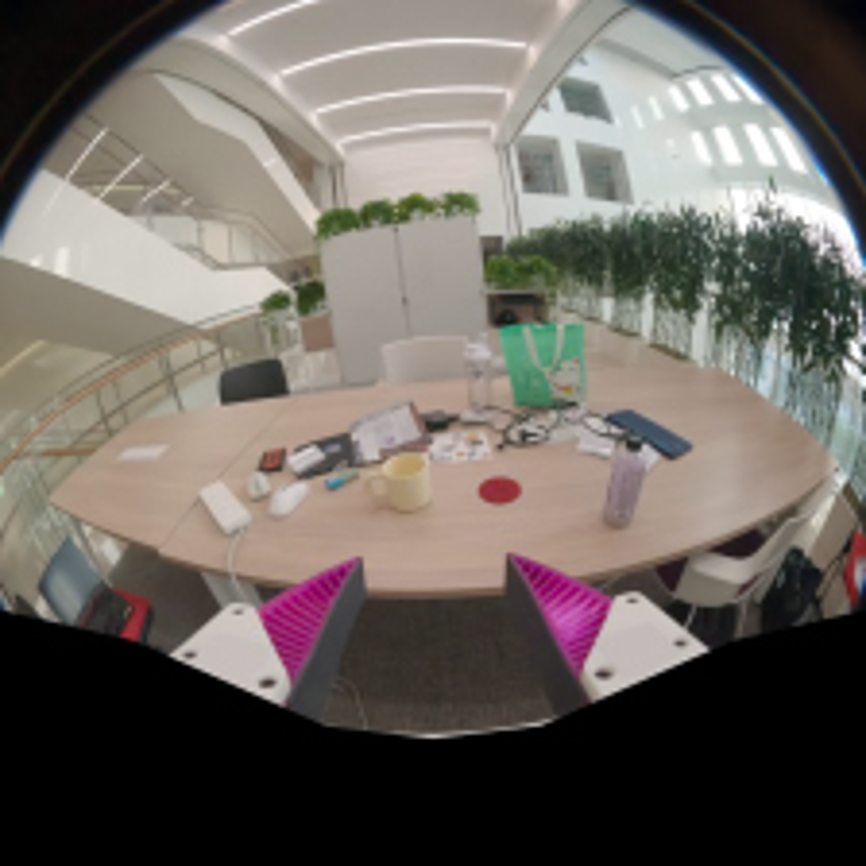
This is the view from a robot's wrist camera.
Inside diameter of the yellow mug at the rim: 0.082 metres
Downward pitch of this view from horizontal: 27 deg
